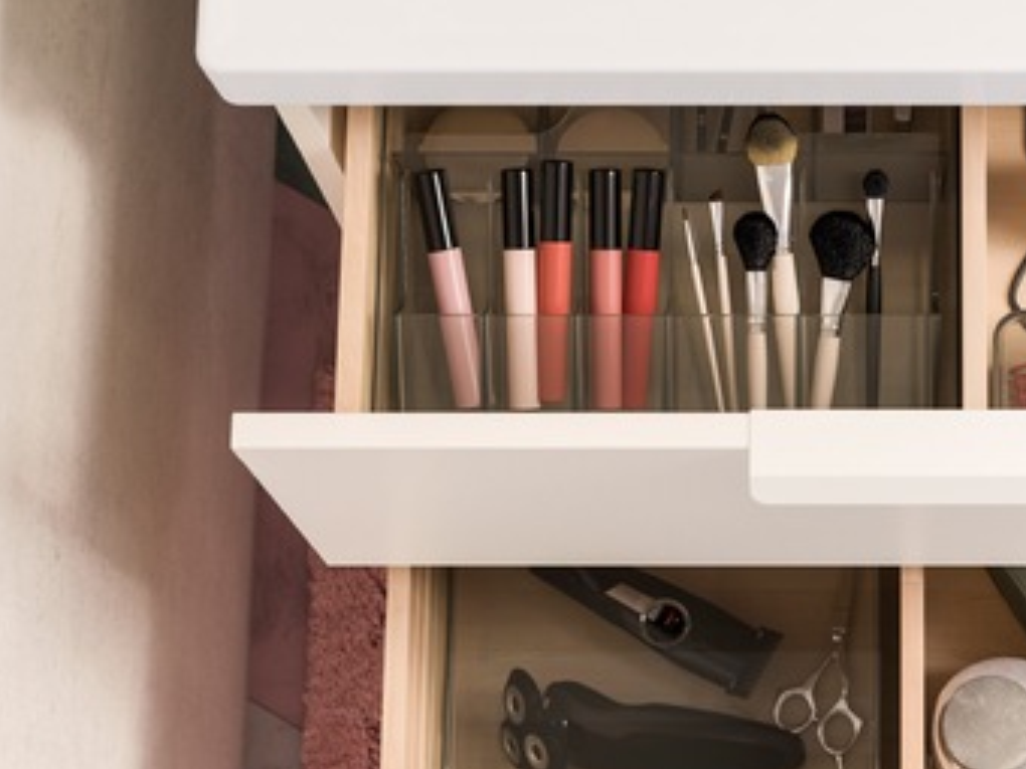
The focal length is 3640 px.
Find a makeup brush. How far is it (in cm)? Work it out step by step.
Location: (780, 209)
Edge pixels: (771, 110), (792, 408)
Size in the image = sqrt((792 - 771)^2 + (408 - 110)^2) = 299 px
Real size: about 14.9 cm
Depth = focal length * real size / size in the image = 3640 * 14.9 / 299 = 181.4 cm
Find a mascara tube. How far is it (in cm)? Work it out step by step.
Location: (520, 297)
Edge pixels: (517, 167), (523, 408)
Size in the image = sqrt((523 - 517)^2 + (408 - 167)^2) = 241 px
Real size: about 11.8 cm
Depth = focal length * real size / size in the image = 3640 * 11.8 / 241 = 178.2 cm
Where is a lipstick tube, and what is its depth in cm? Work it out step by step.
Location: (553, 275)
Edge pixels: (553, 402), (556, 161)
Size in the image = sqrt((556 - 553)^2 + (402 - 161)^2) = 241 px
Real size: about 12.0 cm
Depth = focal length * real size / size in the image = 3640 * 12.0 / 241 = 181.2 cm
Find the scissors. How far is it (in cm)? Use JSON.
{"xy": [819, 713], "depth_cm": 198.1}
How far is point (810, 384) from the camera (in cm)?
180.1
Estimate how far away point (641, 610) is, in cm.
200.4
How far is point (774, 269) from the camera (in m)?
1.810
